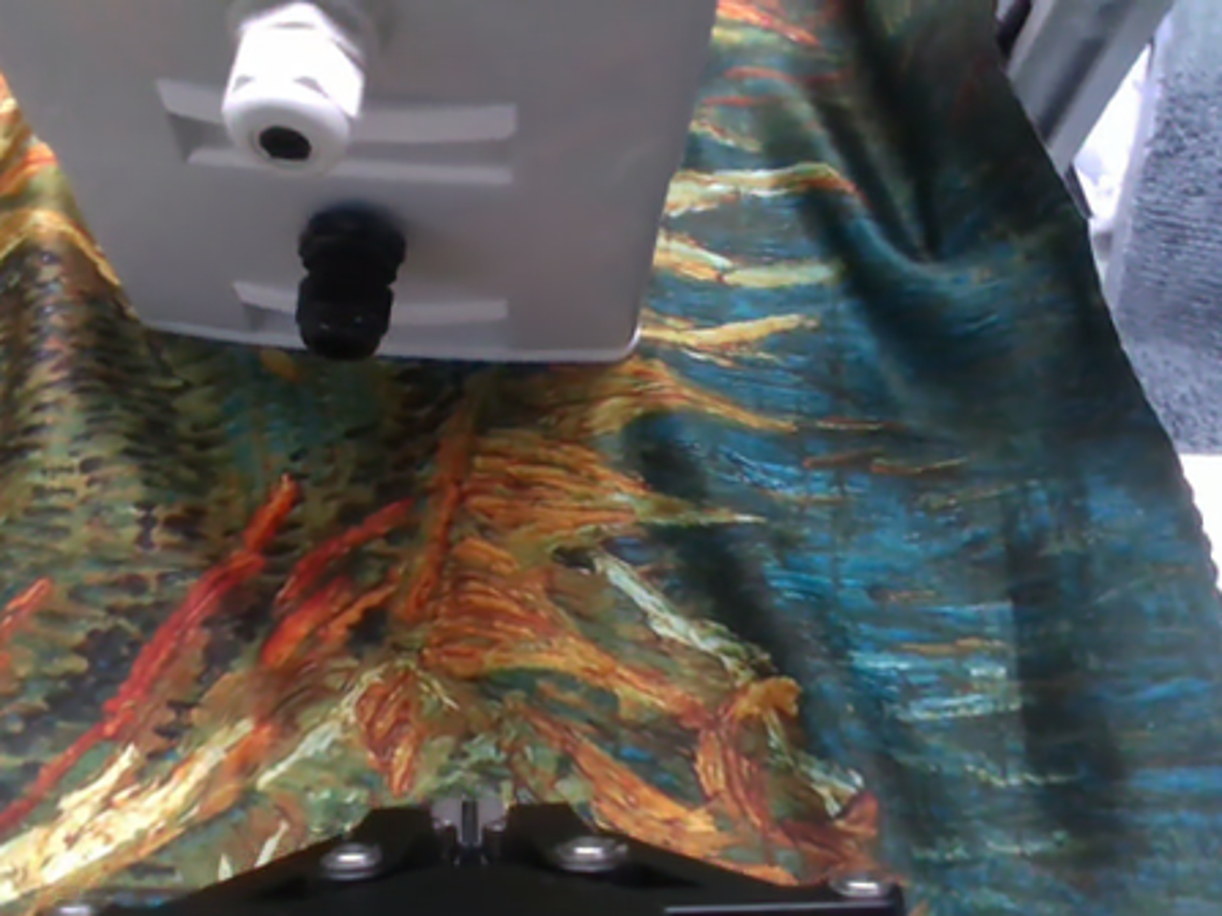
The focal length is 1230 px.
the black knob at (348, 274) est. width ... 2.4 cm.
the black knob at (348, 274) → the white knob at (293, 80) length ... 8.8 cm.
length estimate for the black knob at (348, 274) ... 4.1 cm.
